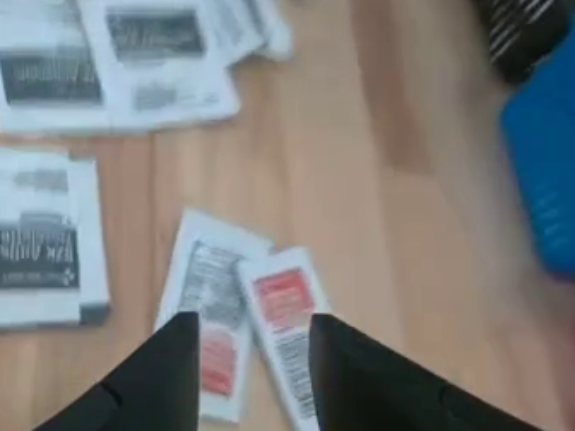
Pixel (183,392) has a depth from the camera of 7.7 cm.
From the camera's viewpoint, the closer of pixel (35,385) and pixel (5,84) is pixel (35,385).
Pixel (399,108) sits 27.1 cm from the camera.
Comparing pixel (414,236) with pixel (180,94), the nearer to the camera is pixel (180,94).
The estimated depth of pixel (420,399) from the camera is 7.2 cm.
